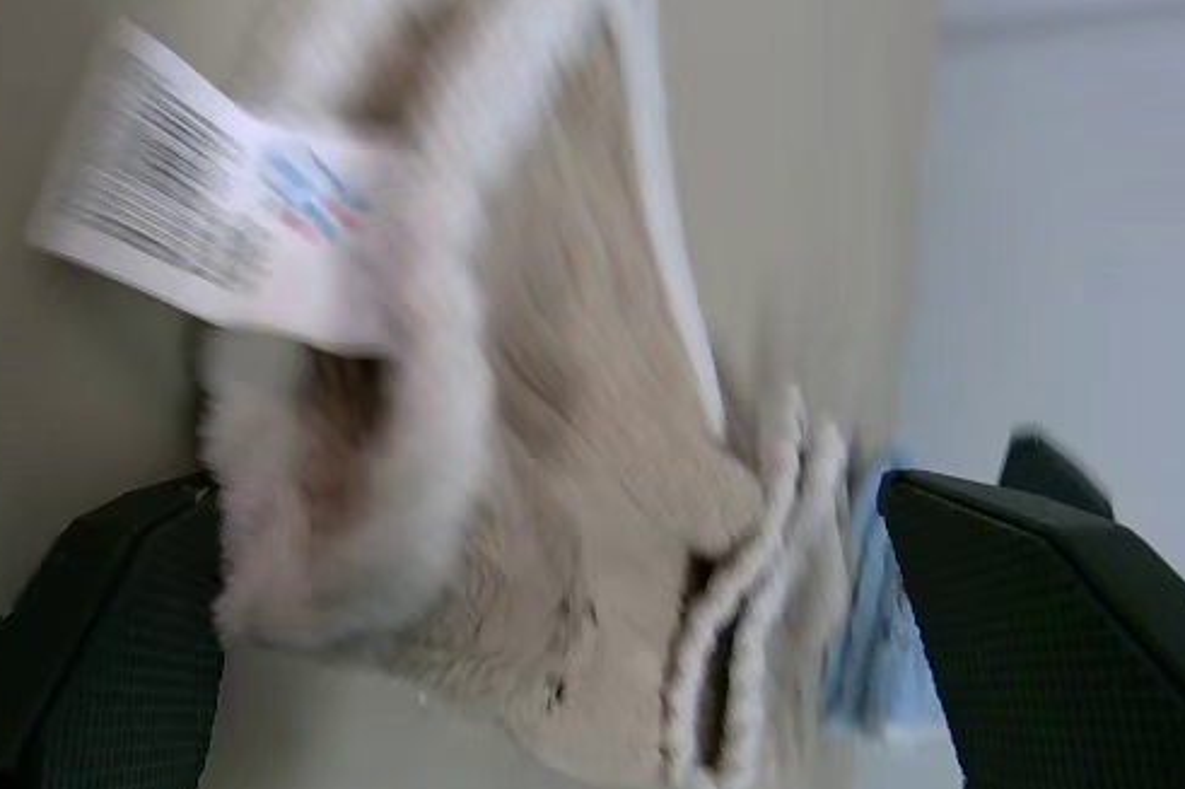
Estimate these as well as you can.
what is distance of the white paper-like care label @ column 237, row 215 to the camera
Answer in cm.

8.8 cm.

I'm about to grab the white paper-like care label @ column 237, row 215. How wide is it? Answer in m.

0.020 m.

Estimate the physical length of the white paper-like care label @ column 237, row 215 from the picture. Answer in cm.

3.0 cm.

